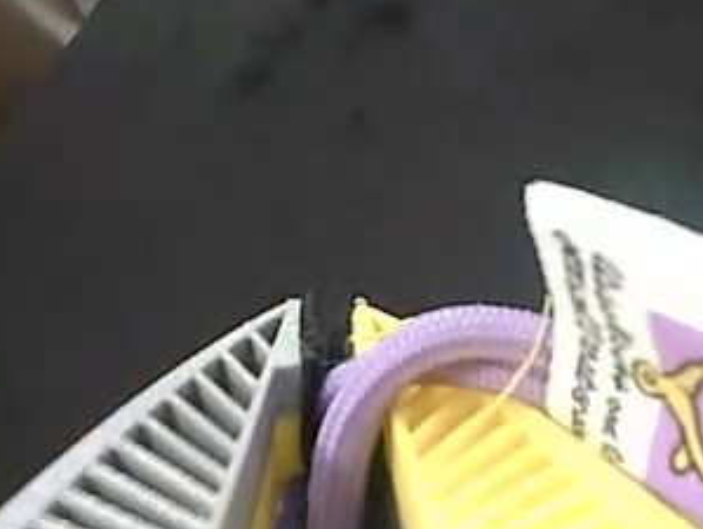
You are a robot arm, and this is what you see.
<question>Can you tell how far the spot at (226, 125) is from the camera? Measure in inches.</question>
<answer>17.2in</answer>
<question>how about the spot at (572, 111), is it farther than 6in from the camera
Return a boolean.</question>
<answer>True</answer>
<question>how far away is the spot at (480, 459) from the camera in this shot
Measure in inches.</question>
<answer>4.0in</answer>
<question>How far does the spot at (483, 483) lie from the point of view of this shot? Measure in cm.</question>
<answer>9.9cm</answer>
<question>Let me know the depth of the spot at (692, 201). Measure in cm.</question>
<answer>33.2cm</answer>
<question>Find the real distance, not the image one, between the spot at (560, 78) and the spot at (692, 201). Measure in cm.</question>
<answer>7.4cm</answer>
